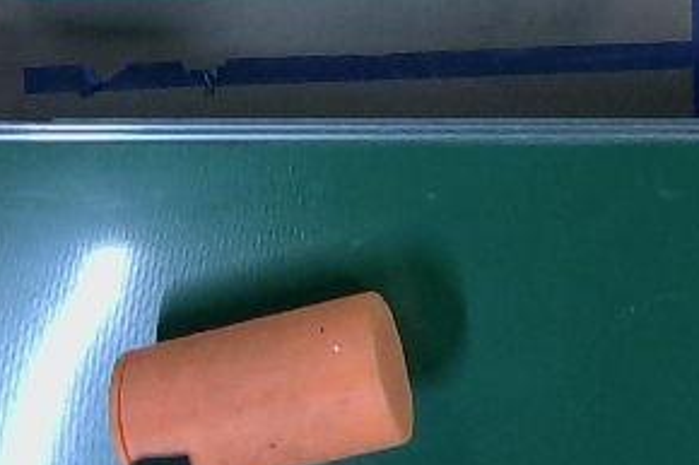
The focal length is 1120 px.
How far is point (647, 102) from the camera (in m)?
0.406
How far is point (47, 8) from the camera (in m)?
0.406
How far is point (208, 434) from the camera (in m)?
0.324
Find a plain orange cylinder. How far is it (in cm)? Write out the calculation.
Pixel: (300, 389)
Opposite edges: (114, 431), (403, 364)
Size in the image = sqrt((403 - 114)^2 + (431 - 364)^2) = 297 px
True size ≈ 8.6 cm
Distance = focal length * true size / size in the image = 1120 * 8.6 / 297 = 32.4 cm
